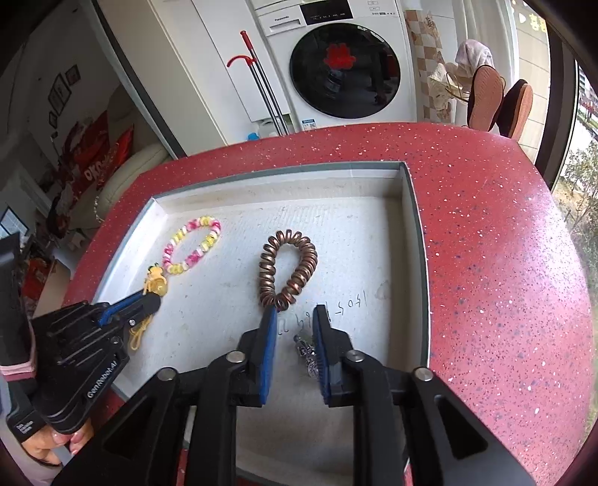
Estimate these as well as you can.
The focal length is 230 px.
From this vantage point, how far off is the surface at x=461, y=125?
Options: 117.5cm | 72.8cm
72.8cm
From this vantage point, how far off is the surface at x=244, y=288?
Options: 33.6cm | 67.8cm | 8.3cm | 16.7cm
16.7cm
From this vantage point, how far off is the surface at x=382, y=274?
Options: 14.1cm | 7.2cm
14.1cm
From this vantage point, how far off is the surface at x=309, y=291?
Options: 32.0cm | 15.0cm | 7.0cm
15.0cm
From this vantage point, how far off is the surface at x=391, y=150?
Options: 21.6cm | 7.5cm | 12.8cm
21.6cm
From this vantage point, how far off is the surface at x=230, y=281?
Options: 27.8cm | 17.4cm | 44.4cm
17.4cm
